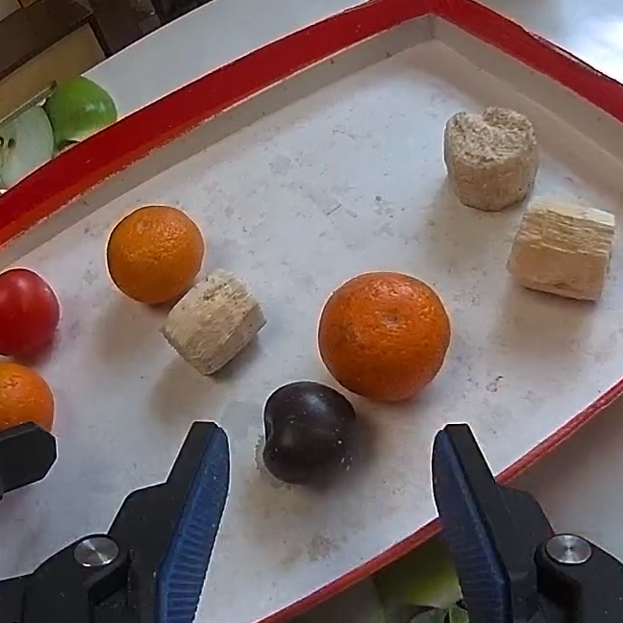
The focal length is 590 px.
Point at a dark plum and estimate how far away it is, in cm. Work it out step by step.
Pixel: (309, 430)
Endpoints: (308, 483), (311, 381)
Size in pixels = sqrt((311 - 308)^2 + (483 - 381)^2) = 102 px
True size: about 2.7 cm
Depth = focal length * true size / size in pixels = 590 * 2.7 / 102 = 15.6 cm
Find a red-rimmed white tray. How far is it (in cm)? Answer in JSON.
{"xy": [608, 102], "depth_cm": 20.2}
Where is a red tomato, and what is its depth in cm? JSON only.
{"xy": [15, 310], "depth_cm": 19.2}
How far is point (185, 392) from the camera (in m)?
0.19
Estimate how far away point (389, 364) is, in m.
0.15
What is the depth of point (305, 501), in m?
0.16
